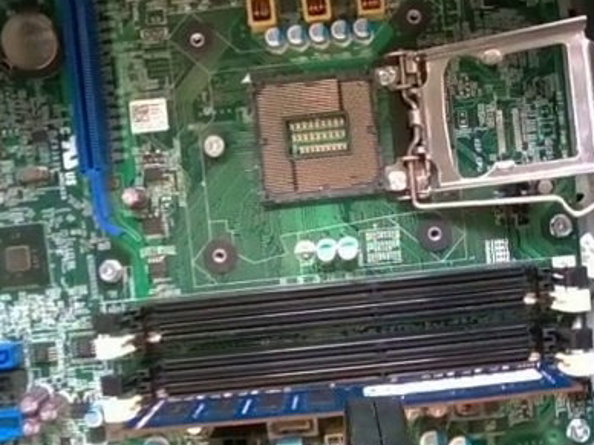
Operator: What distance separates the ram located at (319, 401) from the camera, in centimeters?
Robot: Maybe 19.4 cm.
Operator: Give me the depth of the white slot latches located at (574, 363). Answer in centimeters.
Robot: I'd estimate 18.6 cm.
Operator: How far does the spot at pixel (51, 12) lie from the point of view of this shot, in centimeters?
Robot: The camera is 21.2 cm from the spot at pixel (51, 12).
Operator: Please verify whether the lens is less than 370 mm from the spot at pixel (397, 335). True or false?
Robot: true
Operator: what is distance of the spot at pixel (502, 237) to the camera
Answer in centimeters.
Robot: Estimated at 20.4 cm.
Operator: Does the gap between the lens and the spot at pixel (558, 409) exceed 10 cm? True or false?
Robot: true
